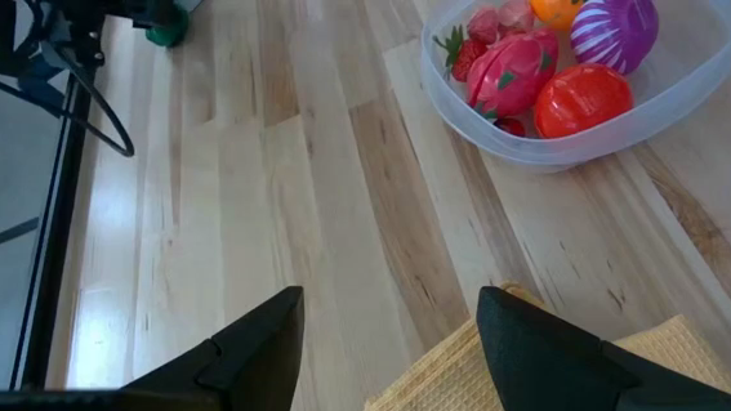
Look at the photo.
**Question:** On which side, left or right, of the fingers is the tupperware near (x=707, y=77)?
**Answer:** right

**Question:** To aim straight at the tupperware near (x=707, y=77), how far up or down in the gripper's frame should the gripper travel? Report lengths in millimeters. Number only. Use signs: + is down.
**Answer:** -60

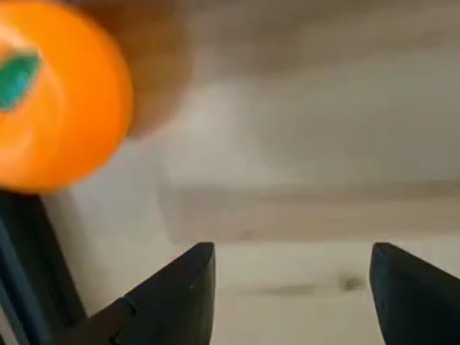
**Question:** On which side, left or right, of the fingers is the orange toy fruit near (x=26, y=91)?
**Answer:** left

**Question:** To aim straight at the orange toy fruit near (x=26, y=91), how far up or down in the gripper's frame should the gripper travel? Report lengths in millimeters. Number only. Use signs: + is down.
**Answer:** -42

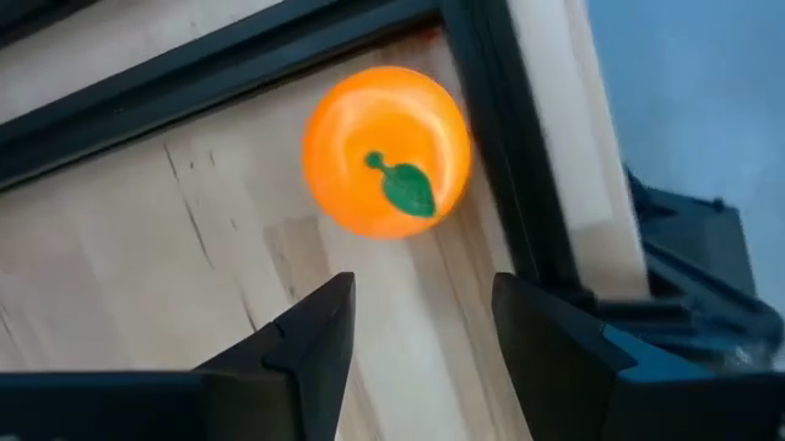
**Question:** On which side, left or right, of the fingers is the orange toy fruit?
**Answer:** left

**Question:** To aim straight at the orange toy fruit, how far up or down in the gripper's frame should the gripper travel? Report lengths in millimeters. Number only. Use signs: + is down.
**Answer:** -38

